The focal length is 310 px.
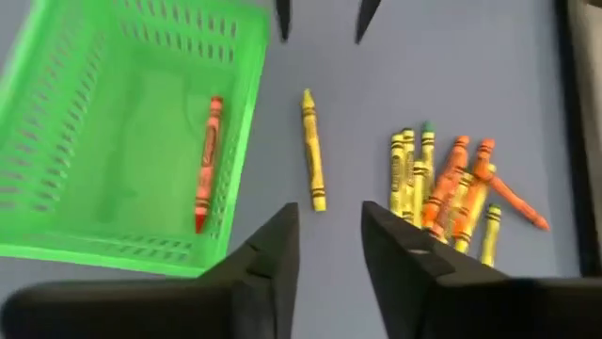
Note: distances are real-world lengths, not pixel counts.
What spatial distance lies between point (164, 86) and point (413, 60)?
20.7 centimetres

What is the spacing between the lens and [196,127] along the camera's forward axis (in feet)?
0.688

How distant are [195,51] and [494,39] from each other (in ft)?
0.926

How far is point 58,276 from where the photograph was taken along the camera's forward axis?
0.176 meters

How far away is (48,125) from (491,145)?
0.316m

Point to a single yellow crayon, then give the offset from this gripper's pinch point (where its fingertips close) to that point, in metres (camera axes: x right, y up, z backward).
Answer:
[312,150], offset (-0.001, 0.032, -0.112)

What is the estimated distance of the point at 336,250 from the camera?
218 millimetres

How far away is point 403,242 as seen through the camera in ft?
0.240

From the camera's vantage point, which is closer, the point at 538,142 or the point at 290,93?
the point at 290,93

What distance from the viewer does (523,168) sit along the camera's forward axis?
273 millimetres

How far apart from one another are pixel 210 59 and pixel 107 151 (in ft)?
0.300

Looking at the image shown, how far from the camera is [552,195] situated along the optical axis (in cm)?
27.4

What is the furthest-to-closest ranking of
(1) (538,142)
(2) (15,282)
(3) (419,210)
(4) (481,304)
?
(1) (538,142)
(3) (419,210)
(2) (15,282)
(4) (481,304)

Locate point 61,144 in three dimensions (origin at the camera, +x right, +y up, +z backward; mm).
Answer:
(-138, 14, -175)

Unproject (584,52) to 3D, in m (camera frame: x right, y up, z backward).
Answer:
(0.283, 0.115, -0.300)

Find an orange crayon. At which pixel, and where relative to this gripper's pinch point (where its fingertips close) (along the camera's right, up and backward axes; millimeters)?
(208, 162), offset (-70, 22, -90)

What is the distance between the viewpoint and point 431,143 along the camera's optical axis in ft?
0.809

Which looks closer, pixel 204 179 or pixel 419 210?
pixel 204 179

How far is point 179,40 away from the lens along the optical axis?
20.4cm
